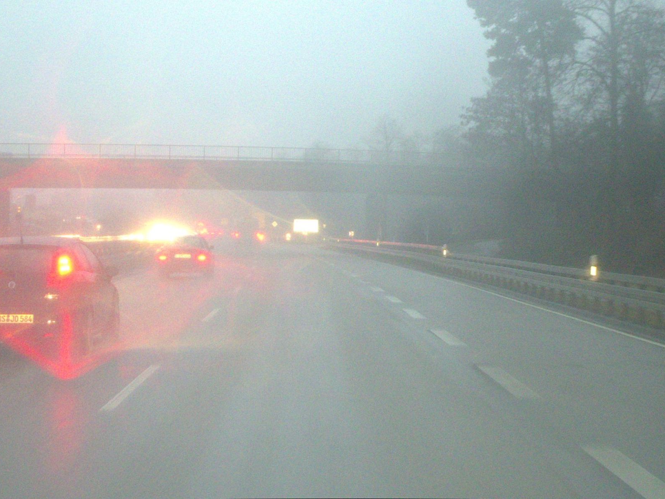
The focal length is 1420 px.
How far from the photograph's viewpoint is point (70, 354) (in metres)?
15.3

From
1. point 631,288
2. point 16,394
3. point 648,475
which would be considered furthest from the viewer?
point 631,288

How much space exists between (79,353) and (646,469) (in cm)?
764

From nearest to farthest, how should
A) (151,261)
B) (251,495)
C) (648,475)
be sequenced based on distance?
(251,495), (648,475), (151,261)

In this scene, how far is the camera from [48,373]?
1527cm

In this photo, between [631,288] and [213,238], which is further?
[213,238]

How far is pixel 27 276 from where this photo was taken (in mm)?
15369

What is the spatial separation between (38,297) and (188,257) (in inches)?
1132

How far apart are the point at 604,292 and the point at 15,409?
691 inches

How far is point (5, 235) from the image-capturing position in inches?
610

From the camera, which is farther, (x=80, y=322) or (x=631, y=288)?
(x=631, y=288)

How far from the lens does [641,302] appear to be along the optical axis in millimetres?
29897

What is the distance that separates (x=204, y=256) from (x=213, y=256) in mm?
301

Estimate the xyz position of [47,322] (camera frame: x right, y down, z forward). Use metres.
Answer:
(-3.06, 0.78, 15.30)

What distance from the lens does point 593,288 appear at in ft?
99.1

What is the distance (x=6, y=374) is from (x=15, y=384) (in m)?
0.14

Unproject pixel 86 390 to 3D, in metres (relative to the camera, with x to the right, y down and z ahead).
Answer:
(-2.27, 1.29, 13.15)

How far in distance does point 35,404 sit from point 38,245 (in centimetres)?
167

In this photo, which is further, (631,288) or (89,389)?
(631,288)

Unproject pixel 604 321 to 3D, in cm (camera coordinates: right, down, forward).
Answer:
(578, 152, 3022)

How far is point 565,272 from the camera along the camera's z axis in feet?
99.4

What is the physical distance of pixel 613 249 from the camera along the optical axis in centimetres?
3014

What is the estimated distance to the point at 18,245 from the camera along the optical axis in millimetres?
15386
